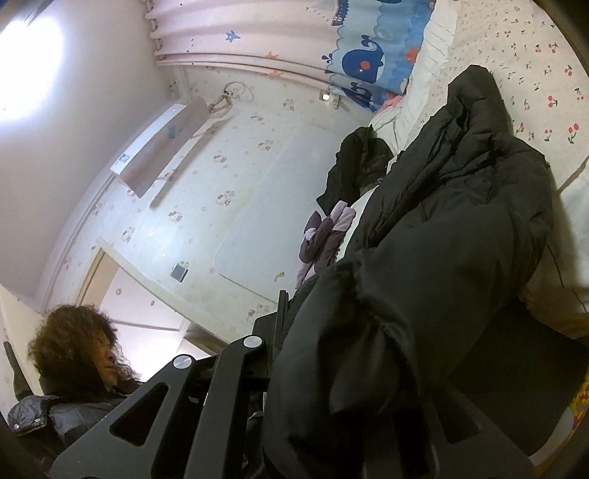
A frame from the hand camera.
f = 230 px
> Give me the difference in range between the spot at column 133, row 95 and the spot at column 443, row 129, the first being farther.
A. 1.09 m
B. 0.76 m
A
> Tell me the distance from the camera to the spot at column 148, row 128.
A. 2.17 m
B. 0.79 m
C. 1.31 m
C
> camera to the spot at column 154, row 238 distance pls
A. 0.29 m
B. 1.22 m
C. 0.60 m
B
